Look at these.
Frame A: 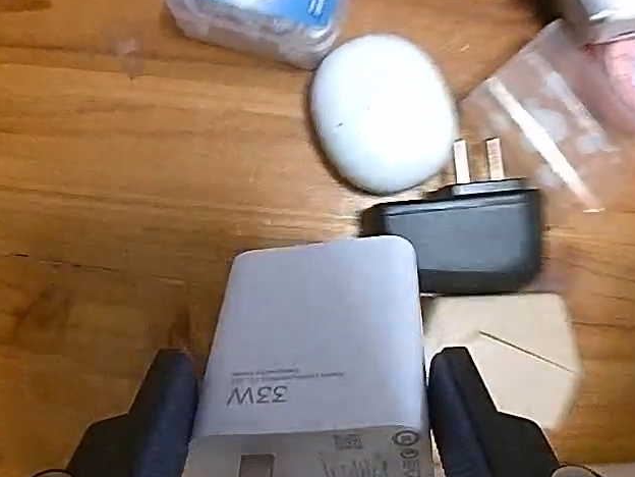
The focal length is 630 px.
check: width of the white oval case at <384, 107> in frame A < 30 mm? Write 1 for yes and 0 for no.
0
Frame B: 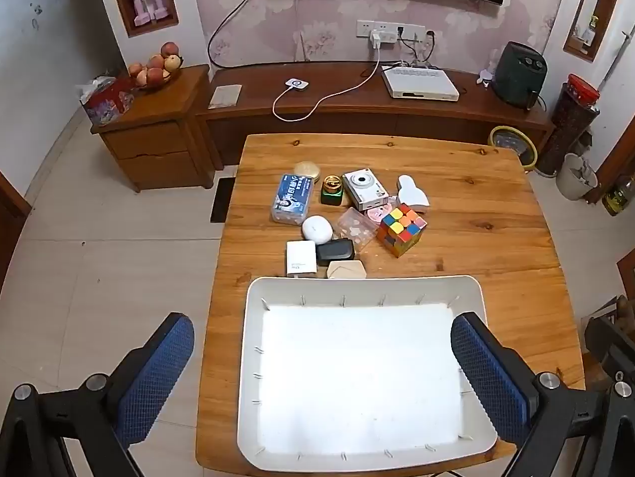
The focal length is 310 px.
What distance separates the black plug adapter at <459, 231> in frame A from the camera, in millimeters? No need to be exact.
208 mm.
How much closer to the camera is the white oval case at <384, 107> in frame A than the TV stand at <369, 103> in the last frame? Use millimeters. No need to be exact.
957 mm.
